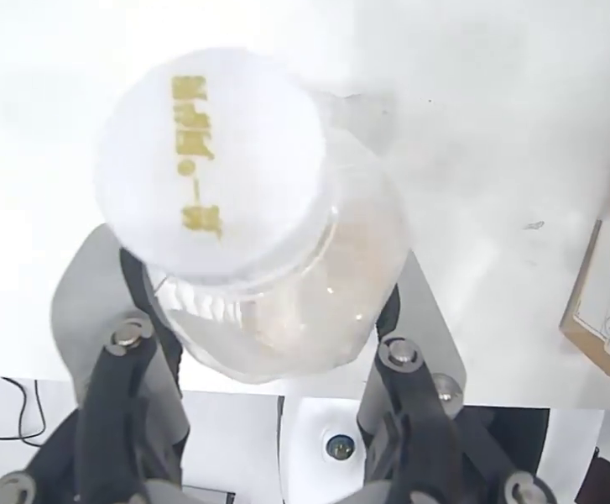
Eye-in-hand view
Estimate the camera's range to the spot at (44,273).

About 25.1 centimeters.

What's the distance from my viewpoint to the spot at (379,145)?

About 23.5 centimeters.

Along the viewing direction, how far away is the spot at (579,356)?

About 30.8 centimeters.

